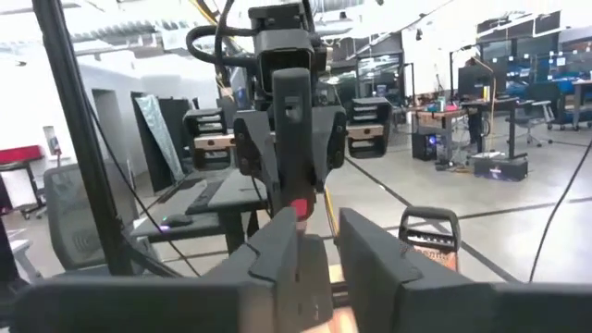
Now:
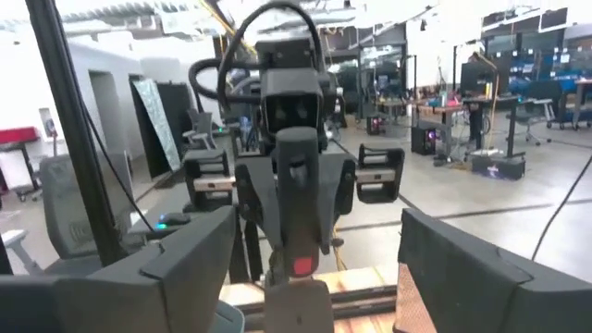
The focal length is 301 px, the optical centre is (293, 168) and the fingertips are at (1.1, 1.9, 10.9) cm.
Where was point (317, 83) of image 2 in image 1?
[308, 41]
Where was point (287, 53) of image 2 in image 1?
[278, 18]
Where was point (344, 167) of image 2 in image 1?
[335, 119]
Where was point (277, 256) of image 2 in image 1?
[276, 195]
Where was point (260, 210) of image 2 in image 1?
[258, 160]
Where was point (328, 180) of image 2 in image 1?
[321, 131]
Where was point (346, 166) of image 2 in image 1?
[337, 117]
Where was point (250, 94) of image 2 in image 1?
[245, 58]
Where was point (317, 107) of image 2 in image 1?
[309, 61]
